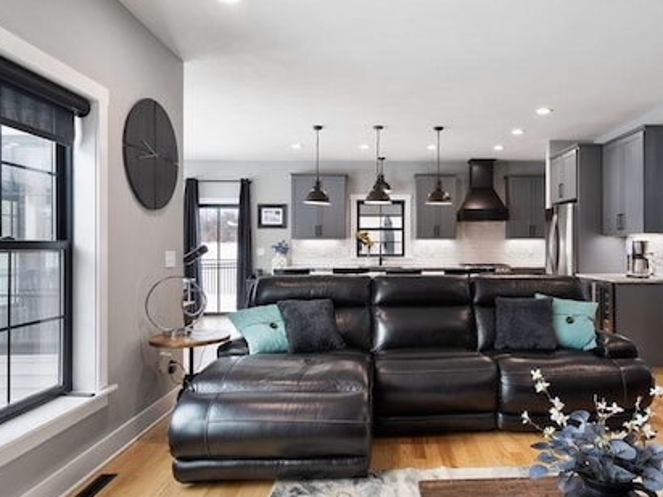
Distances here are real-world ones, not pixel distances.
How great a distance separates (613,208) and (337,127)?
3.53 metres

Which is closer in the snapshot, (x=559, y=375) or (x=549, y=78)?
(x=559, y=375)

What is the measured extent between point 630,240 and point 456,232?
10.3ft

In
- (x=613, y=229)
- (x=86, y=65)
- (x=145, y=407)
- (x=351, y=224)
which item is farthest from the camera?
(x=351, y=224)

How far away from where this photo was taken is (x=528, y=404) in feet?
10.1

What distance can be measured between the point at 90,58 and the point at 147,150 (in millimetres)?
727

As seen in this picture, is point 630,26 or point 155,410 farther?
point 155,410

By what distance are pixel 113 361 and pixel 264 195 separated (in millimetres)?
5931

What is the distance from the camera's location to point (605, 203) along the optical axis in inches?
229

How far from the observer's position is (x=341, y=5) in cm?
311

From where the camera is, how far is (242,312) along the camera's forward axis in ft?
12.2

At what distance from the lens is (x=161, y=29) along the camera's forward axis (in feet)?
11.9

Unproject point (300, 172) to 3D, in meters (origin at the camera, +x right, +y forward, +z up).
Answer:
(-0.49, 8.73, 1.29)

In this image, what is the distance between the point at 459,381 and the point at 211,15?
9.28 feet

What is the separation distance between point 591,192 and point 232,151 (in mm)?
5366

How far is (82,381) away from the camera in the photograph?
2988 millimetres

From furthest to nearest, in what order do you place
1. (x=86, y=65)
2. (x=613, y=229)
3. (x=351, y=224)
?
(x=351, y=224) > (x=613, y=229) > (x=86, y=65)

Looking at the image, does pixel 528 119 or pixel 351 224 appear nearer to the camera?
pixel 528 119

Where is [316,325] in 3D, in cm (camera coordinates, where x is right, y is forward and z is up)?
(-9, 369, -56)

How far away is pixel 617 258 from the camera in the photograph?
5.97 meters

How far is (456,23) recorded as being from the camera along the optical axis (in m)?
3.25

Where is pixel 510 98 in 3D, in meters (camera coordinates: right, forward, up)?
(1.83, 4.91, 1.52)

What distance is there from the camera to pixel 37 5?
8.37 feet
